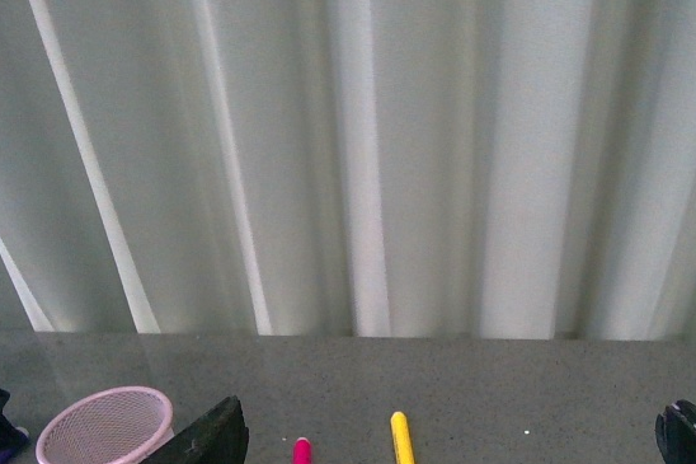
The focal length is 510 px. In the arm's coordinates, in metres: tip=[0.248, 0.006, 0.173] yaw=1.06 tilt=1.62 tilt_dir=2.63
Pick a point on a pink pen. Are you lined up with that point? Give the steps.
Pink pen: at (302, 454)
Going straight down, the gripper lands: below the picture
Offset right in the picture ≈ -0.109 m
Offset up in the picture ≈ 0.272 m
Picture right, in the arm's axes = (cos(yaw), sin(yaw)) = (cos(1.06), sin(1.06)) = (0.489, 0.872)
Picture up, in the arm's axes = (-sin(yaw), cos(yaw)) = (-0.872, 0.489)
Move = offset right × picture right + offset up × picture up = -0.109 × (0.489, 0.872) + 0.272 × (-0.872, 0.489) = (-0.290, 0.038) m
Goal = tip + move = (0.248, 0.006) + (-0.290, 0.038) = (-0.042, 0.044) m
Length of the move = √((-0.290)² + 0.038²) = 0.292 m
Lined up (within 0.02 m)? 0.292 ≥ 0.02, so no
